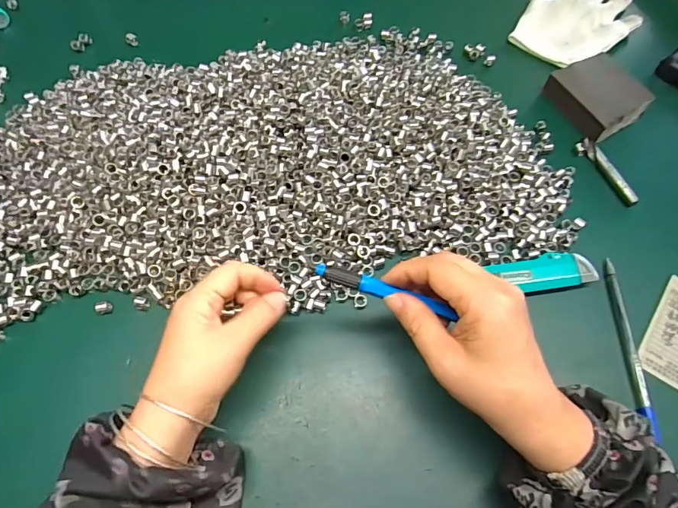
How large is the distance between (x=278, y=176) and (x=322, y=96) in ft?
0.32

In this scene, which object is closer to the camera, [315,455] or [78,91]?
[315,455]

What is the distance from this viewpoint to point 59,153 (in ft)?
1.32

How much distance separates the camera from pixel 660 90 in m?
0.45

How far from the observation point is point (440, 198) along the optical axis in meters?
0.37

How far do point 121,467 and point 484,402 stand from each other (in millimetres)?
192

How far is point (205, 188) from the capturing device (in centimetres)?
37.1

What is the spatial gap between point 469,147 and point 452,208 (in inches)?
2.70

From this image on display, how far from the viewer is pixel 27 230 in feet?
1.24

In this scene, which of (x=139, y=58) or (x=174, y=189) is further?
(x=139, y=58)

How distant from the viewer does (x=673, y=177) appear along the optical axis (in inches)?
15.05

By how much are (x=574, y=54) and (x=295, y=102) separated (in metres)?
0.31

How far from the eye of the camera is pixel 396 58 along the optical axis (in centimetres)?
45.6

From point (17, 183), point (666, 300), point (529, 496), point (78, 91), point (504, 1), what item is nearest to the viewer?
point (529, 496)

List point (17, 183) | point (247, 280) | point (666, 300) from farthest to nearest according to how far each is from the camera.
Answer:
point (17, 183) → point (666, 300) → point (247, 280)

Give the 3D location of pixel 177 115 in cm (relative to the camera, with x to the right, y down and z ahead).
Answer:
(-15.4, -13.2, 41.4)

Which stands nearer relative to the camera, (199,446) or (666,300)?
(199,446)

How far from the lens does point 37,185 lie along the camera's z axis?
0.39 m

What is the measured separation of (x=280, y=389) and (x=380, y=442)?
8.2 cm

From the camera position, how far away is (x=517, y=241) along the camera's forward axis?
1.179 feet

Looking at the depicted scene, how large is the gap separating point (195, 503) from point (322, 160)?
0.28m

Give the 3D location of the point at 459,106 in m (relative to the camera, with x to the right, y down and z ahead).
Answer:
(0.119, -0.146, 0.414)

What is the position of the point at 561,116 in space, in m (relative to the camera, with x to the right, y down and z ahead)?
(0.224, -0.138, 0.418)
